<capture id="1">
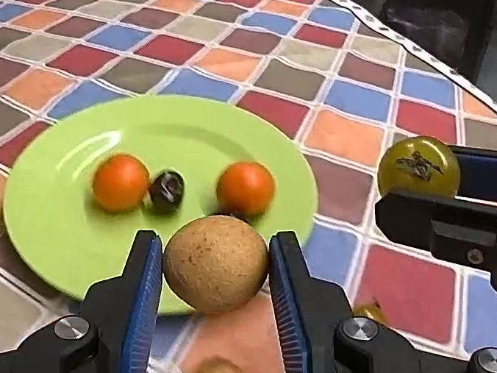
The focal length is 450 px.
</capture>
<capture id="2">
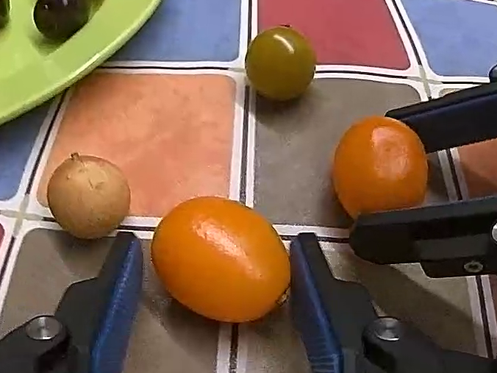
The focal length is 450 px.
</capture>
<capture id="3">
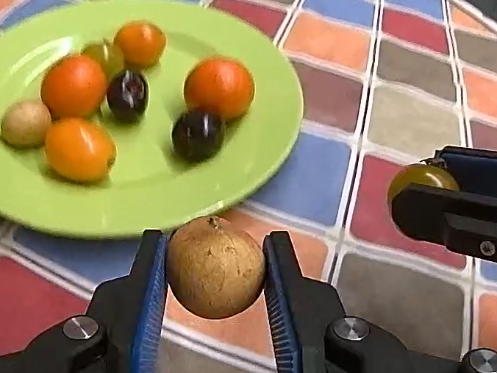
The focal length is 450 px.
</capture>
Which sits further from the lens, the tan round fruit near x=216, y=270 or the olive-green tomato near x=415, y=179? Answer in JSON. {"answer": "olive-green tomato"}
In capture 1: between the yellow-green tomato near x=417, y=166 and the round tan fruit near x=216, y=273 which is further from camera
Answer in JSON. {"answer": "yellow-green tomato"}
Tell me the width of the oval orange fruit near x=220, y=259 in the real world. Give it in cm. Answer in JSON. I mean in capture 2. {"answer_cm": 3.7}
